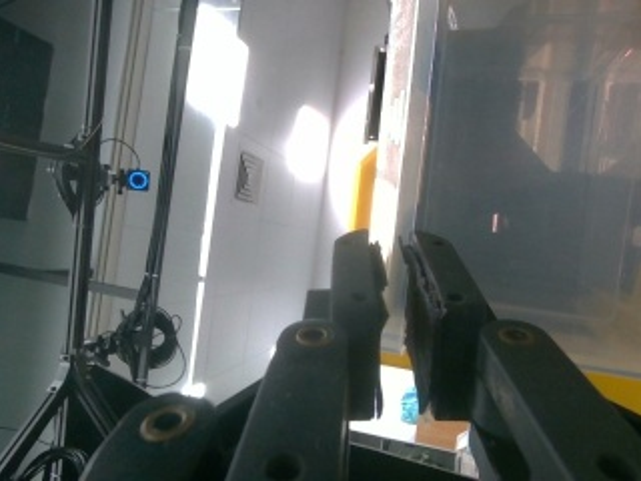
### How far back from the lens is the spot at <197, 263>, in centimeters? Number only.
242.2

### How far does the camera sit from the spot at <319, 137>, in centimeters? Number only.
352.4

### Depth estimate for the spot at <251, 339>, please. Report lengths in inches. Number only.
118.5

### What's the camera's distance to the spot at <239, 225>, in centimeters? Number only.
273.6

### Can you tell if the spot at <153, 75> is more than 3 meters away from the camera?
no

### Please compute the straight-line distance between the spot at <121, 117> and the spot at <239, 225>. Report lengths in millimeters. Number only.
951

